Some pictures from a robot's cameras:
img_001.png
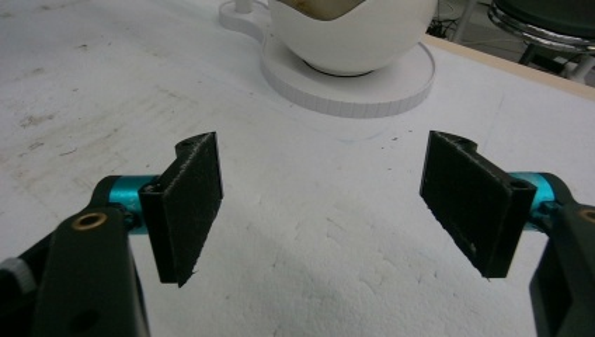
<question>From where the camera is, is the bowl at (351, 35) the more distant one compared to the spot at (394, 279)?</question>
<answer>yes</answer>
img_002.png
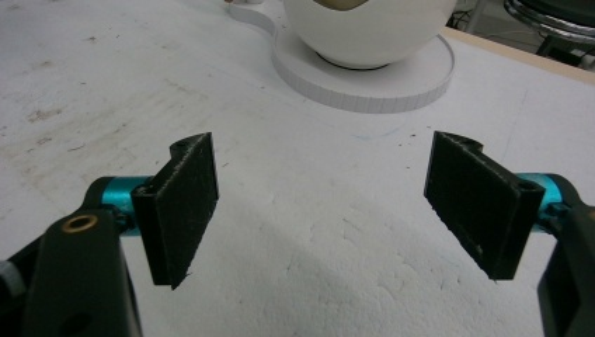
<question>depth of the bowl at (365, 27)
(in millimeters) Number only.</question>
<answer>202</answer>
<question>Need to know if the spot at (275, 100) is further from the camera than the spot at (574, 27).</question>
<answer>no</answer>
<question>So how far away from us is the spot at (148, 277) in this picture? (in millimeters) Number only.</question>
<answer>151</answer>
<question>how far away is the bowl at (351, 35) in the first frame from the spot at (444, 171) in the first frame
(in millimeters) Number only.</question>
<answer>147</answer>
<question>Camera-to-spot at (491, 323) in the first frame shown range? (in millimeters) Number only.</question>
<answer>148</answer>
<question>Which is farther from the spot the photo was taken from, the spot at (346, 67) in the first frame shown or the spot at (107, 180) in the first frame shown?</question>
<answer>spot at (346, 67) in the first frame shown</answer>
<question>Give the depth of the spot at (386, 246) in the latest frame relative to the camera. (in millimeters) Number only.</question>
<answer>166</answer>
